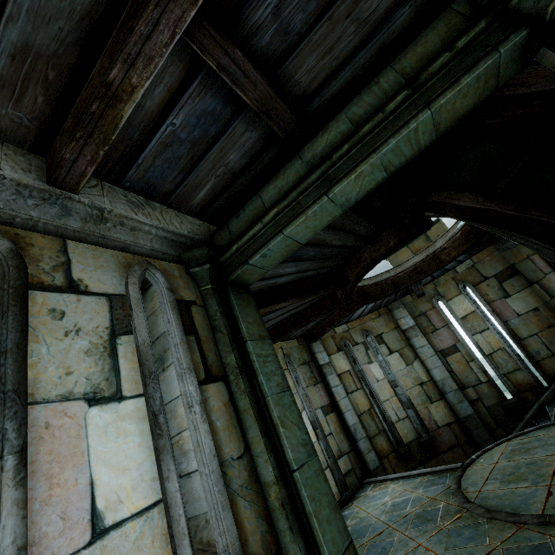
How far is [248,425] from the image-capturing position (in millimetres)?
2172

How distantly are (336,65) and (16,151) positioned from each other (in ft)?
7.99

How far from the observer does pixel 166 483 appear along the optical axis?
5.01 ft

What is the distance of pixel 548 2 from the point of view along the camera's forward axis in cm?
161

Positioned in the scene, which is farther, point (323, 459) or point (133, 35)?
point (323, 459)

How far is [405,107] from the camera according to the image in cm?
204

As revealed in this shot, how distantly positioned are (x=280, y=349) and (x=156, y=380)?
6.57 metres

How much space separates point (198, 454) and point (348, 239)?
3.58 metres

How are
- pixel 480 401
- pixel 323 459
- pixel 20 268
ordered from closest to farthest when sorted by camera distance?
pixel 20 268, pixel 323 459, pixel 480 401

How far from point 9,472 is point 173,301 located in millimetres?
1349

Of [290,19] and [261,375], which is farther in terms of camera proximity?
[261,375]

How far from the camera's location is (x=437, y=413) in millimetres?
8609

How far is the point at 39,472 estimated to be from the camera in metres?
1.23

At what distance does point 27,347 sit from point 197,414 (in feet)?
3.44

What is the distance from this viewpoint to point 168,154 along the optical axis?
235 centimetres

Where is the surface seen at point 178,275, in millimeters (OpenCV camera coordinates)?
(-937, -20, 2619)

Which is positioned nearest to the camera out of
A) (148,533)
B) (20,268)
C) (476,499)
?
(148,533)

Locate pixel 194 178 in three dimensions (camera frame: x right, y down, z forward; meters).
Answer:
(-0.79, -0.95, 2.64)

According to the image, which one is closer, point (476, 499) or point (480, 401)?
point (476, 499)

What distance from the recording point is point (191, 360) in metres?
2.12

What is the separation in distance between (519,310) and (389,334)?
367 centimetres

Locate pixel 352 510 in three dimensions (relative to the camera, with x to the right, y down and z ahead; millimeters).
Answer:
(1636, 5077, 6051)

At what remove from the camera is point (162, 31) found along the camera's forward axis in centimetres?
146
